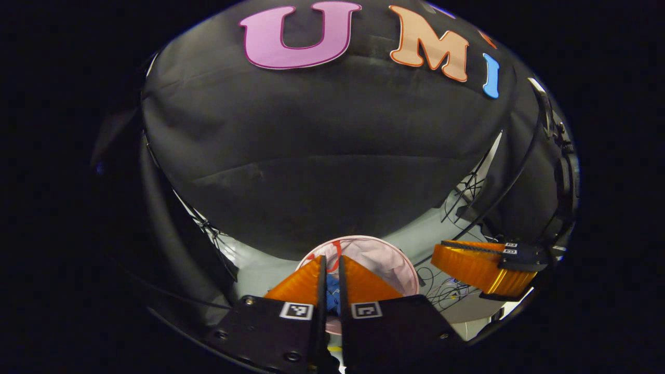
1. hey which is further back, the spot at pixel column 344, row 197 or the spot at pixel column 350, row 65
The spot at pixel column 344, row 197.
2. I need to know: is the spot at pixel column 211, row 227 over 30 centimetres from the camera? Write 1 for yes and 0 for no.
1
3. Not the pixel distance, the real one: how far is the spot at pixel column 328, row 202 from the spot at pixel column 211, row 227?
59.0 centimetres.
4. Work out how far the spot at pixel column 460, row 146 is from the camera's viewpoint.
44.3 centimetres.
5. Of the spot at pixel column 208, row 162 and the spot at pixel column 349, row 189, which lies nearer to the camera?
The spot at pixel column 208, row 162.
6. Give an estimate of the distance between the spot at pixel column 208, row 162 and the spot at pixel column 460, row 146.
83.0 centimetres.
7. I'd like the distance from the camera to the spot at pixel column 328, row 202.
58.2 centimetres.
